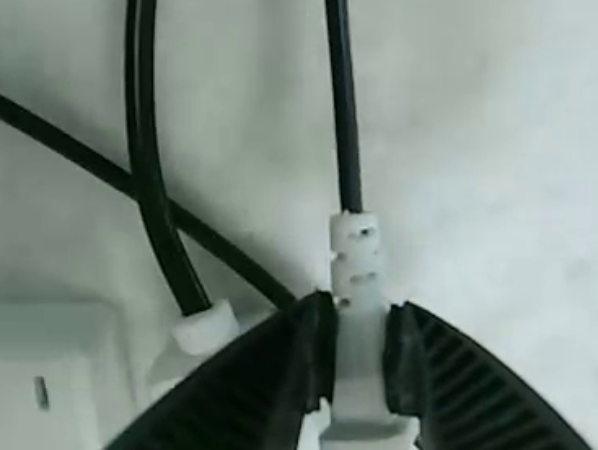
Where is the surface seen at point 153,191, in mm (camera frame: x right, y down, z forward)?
(-26, -6, 136)

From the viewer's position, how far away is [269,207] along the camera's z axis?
0.474 ft

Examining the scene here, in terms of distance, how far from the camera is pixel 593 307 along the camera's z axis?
0.148 meters

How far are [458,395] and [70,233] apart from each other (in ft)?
0.273

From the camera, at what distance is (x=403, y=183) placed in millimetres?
141

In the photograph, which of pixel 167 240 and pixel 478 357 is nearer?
pixel 478 357

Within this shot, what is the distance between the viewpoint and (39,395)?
0.476ft

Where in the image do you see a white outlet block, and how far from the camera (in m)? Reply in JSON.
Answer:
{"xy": [17, 418], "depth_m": 0.147}

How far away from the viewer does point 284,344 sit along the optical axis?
0.117 metres

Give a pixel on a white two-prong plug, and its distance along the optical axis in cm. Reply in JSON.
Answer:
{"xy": [354, 403], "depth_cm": 12.0}

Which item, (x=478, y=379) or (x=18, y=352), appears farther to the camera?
(x=18, y=352)

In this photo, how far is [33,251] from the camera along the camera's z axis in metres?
0.150

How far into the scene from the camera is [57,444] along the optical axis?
0.485 feet

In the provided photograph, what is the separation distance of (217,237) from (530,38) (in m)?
0.069

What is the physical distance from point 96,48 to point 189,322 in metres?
0.052

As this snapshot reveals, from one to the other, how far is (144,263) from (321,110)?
0.047 m

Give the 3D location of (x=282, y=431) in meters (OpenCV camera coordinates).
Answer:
(-0.002, 0.029, 0.104)

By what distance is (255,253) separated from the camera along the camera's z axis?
14.8 centimetres

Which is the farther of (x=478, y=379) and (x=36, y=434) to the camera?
(x=36, y=434)
